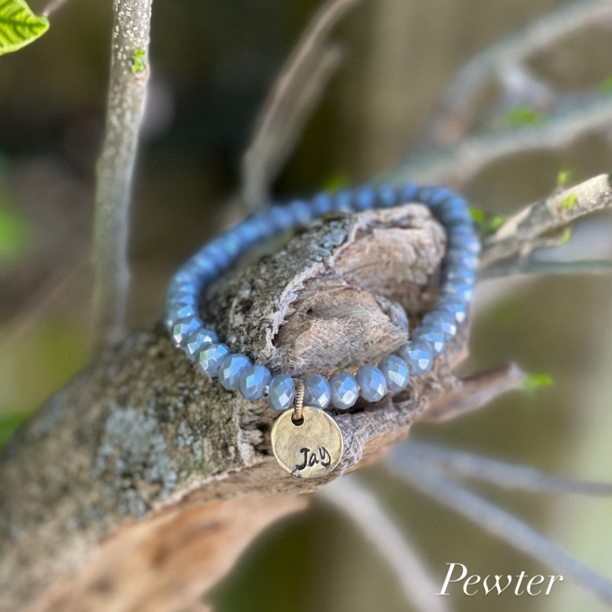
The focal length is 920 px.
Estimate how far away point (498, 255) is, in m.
0.194
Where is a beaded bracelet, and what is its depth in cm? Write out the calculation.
Position in the image: (341, 392)
Edges: (221, 382), (476, 233)
Apparent size = √((476 − 221)² + (382 − 233)²) = 295 px
True size ≈ 5.6 cm
Distance = focal length × true size ÷ apparent size = 920 × 5.6 ÷ 295 = 17.5 cm
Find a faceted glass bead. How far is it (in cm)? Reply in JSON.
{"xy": [371, 383], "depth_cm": 16.7}
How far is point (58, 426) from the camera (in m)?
0.202
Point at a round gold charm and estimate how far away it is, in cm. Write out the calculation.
Position in the image: (307, 443)
Edges: (272, 427), (340, 458)
Apparent size = √((340 − 272)² + (458 − 427)²) = 75 px
True size ≈ 1.3 cm
Distance = focal length × true size ÷ apparent size = 920 × 1.3 ÷ 75 = 15.9 cm
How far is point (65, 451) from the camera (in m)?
0.198
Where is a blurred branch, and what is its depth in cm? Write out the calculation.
Position in the image: (473, 393)
Edges: (419, 419), (521, 371)
Apparent size = √((521 − 419)² + (419 − 371)²) = 113 px
True size ≈ 2.4 cm
Distance = focal length × true size ÷ apparent size = 920 × 2.4 ÷ 113 = 19.5 cm
